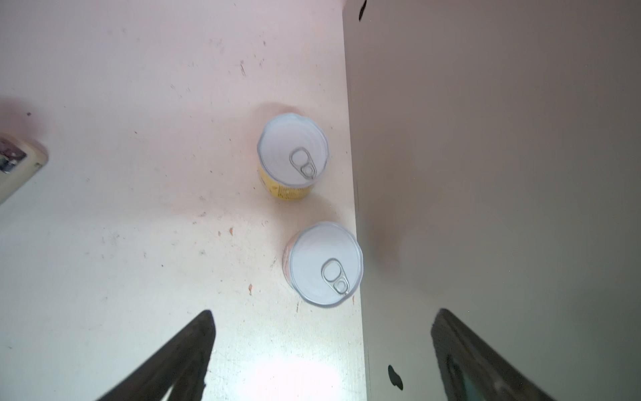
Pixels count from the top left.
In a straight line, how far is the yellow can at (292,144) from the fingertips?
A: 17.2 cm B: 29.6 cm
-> A
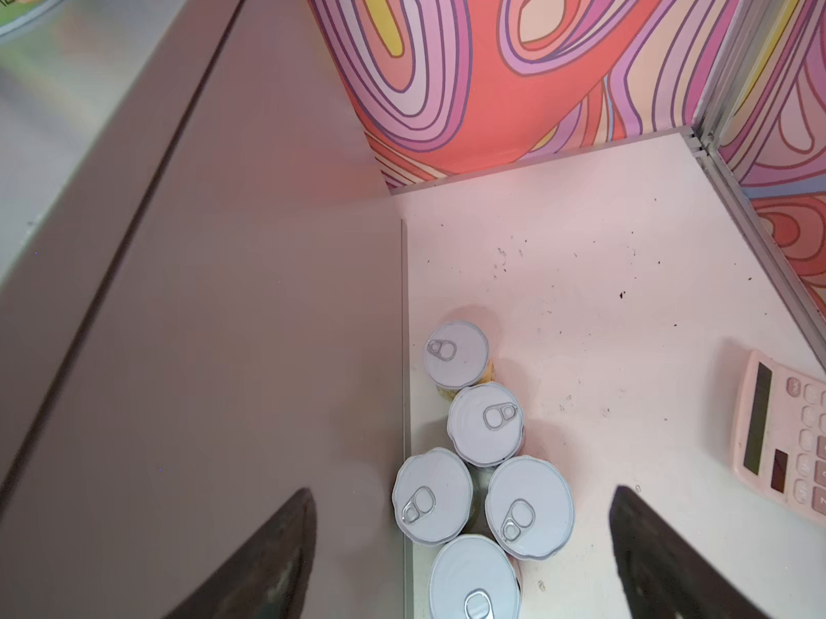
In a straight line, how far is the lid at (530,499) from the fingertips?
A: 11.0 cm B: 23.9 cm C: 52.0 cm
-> B
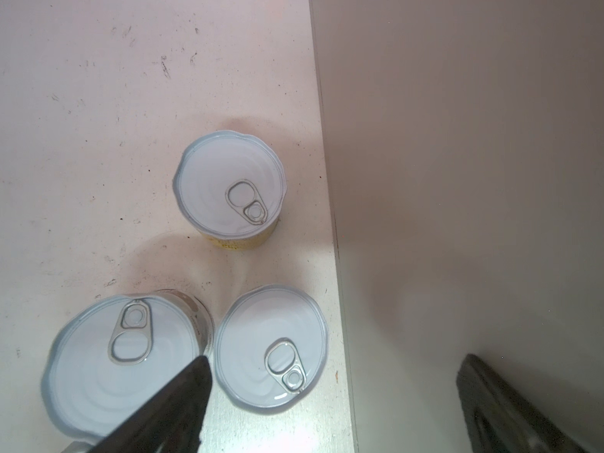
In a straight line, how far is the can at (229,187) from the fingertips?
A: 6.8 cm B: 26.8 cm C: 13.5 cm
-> C
